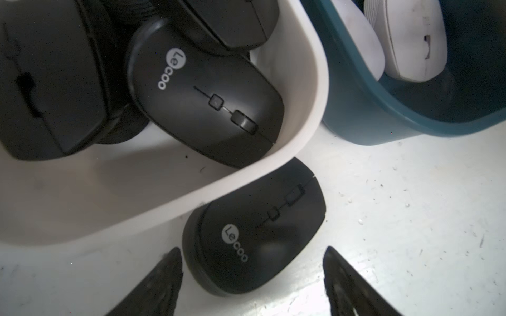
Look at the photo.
Input: To get to the black mouse near (245,235), must the white mouse near (406,22) move right or left in the picture?
Output: left
Input: OK, so which way does the smooth white plastic tub near (118,174) need to be slid to line up with the gripper, left or right in this view?
Output: right
Input: From the camera's view, is the teal bin near (387,110) positioned to the right of the gripper?
Output: yes
Input: If the robot picked up the smooth white plastic tub near (118,174), which way would it have to carry it in the image to reach the white mouse near (406,22), down or up?
Output: up
Input: With respect to the picture, does the teal bin near (387,110) head down or up to reach the black mouse near (245,235)?
Output: down
Input: relative to the camera, is the white mouse near (406,22) farther or closer than the black mouse near (245,235)?
Output: farther
Input: Is the white mouse near (406,22) supposed to come closer to the camera or go farther from the camera to get to the teal bin near (387,110)?
Output: closer
